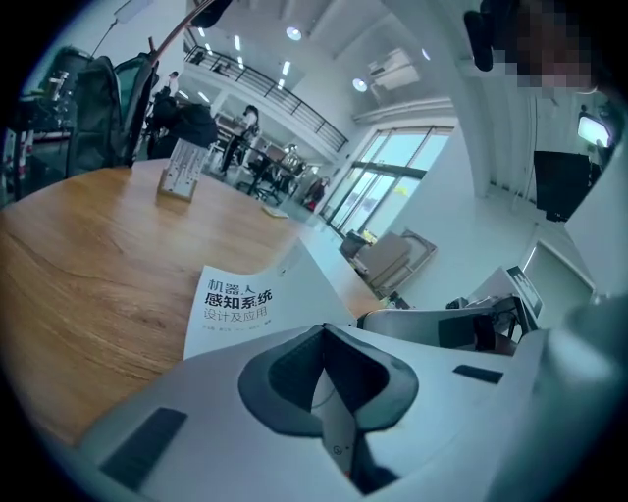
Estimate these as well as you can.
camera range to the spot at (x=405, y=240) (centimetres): 251
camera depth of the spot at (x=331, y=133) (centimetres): 495
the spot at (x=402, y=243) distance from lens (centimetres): 251
